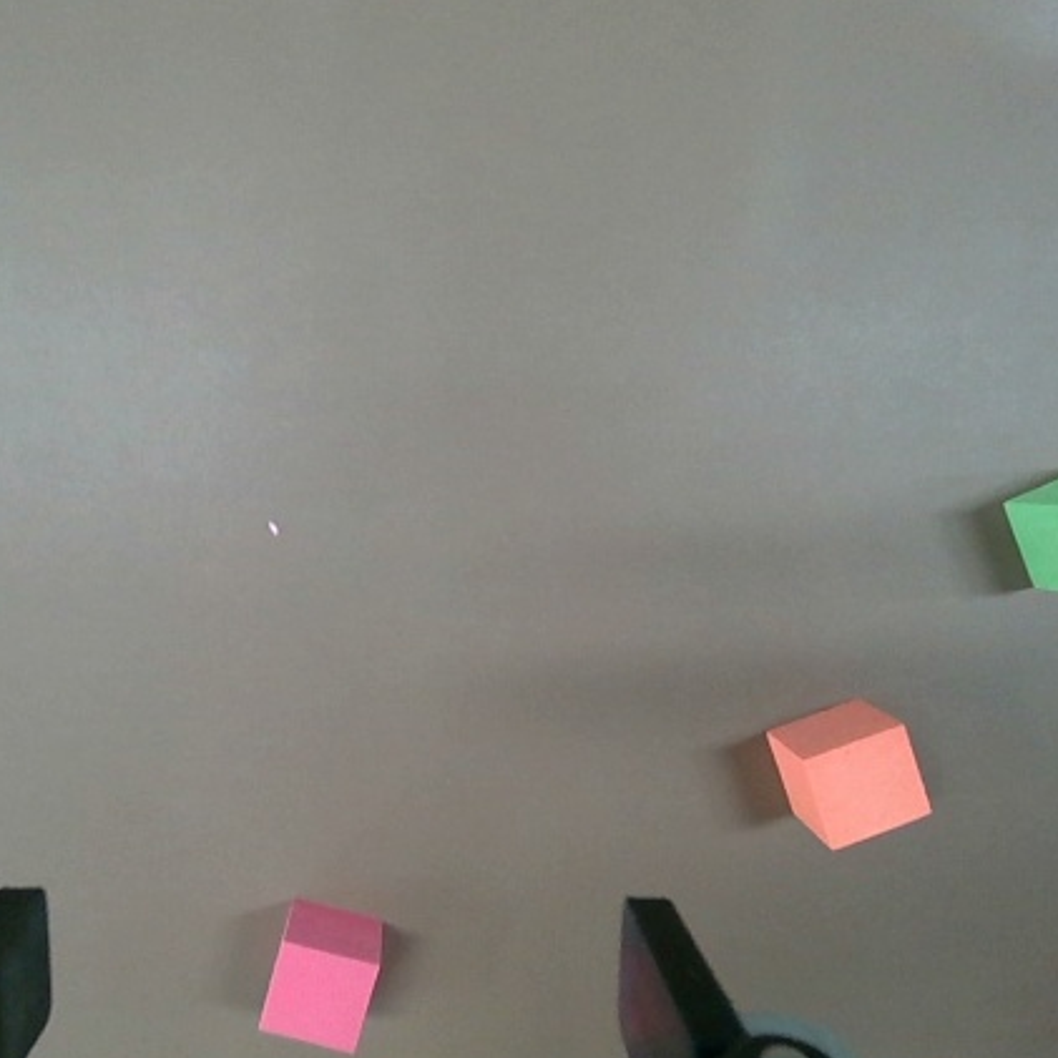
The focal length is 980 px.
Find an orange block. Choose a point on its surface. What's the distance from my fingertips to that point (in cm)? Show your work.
Where the fingertips would meet: pixel (336, 947), depth: about 16.4 cm
Orange block: pixel (850, 775), depth: about 56.0 cm
Forward = object depth - fingertip depth = 56.0 - 16.4 = 39.6 cm
Right of the fingertips: about 27.2 cm
Down from the fingertips: about 5.1 cm
Distance = sqrt(forward^2 + right^2 + down^2) = sqrt(39.6^2 + 27.2^2 + 5.1^2) = 48.3 cm
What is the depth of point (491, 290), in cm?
58.3
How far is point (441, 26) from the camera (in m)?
0.56
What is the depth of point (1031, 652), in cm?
61.8
